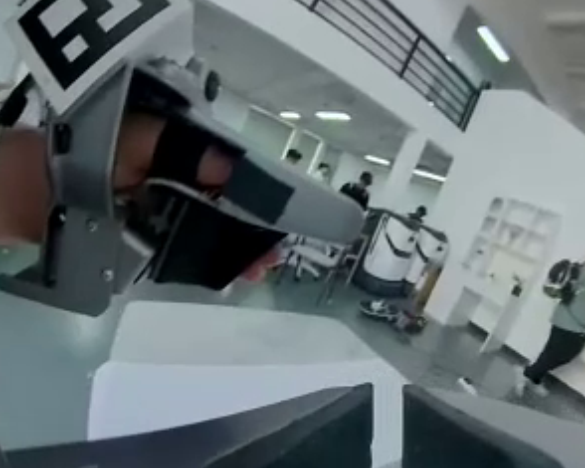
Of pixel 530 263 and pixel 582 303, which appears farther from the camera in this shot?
pixel 530 263

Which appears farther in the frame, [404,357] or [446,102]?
[446,102]

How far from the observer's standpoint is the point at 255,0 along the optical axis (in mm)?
2948

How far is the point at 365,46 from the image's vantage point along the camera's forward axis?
389.1cm

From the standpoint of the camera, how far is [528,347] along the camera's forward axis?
2.903 meters

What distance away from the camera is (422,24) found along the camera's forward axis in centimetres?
402.4

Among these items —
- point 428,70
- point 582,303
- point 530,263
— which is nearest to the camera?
point 582,303

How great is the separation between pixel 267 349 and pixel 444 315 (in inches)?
143.76

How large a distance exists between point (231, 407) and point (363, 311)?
9.560 feet

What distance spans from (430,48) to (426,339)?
4.414 m

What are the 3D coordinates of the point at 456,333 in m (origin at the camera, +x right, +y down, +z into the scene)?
(2.093, 1.340, 3.431)

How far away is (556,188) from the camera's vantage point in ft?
9.664

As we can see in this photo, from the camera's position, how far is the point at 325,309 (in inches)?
120.62

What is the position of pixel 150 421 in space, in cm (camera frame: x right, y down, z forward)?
(-23.3, 27.6, 42.6)

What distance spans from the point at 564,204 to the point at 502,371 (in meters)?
2.323

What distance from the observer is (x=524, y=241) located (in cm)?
322.4

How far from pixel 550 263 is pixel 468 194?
1.749 meters

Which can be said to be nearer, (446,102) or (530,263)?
(530,263)

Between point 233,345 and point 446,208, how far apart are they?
470.6 centimetres

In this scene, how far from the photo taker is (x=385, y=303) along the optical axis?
3184 millimetres

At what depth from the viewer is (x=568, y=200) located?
277.4cm

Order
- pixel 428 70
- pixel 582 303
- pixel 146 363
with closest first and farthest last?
1. pixel 146 363
2. pixel 582 303
3. pixel 428 70

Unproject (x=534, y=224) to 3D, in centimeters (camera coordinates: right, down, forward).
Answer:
(315.1, -15.9, 313.8)
